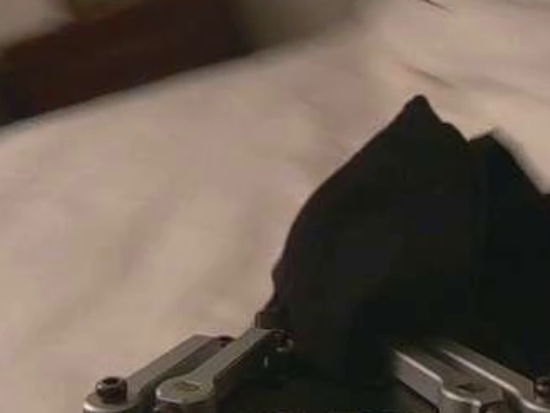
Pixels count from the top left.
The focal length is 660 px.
lens-to-point at x=256, y=32 distance	3.381 metres
farther from viewpoint the point at x=390, y=57 vs the point at x=191, y=56	the point at x=191, y=56
the point at x=25, y=168 or the point at x=174, y=163 in front	the point at x=174, y=163
estimated depth of the point at x=126, y=81	3.018 metres
depth of the point at x=544, y=69	0.431 metres
